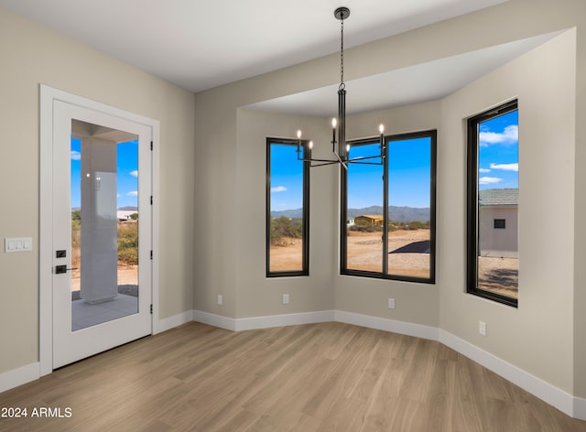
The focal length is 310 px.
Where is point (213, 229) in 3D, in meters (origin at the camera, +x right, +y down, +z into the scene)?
(-1.03, 0.17, 4.07)

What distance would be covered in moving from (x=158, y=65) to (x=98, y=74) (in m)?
0.62

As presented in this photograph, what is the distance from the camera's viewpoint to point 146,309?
3641 mm

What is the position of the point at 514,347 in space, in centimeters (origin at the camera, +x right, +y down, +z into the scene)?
(190, 113, 269)

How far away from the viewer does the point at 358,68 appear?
3031 millimetres

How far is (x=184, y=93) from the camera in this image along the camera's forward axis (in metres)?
4.11

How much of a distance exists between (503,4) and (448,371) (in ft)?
10.1

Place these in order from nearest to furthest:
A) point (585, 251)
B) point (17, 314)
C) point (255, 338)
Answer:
point (585, 251)
point (17, 314)
point (255, 338)

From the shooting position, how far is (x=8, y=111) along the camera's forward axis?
2512 millimetres

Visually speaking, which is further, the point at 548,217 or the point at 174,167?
the point at 174,167

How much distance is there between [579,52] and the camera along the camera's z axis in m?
2.19

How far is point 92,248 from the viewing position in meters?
3.11

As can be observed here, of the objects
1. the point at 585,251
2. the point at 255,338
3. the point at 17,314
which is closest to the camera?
the point at 585,251

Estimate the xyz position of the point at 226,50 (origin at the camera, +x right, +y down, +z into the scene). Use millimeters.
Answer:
(-666, -1659, 3139)

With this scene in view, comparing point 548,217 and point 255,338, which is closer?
point 548,217

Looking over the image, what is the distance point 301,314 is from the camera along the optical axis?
13.4 ft

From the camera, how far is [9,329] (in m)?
2.51

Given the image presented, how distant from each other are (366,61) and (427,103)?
1.07 meters

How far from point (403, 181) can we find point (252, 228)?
1.97m

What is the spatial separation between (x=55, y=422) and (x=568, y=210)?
387 cm

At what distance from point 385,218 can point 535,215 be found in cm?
163

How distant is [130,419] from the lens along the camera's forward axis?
2.14 m

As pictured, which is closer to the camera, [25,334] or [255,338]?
[25,334]
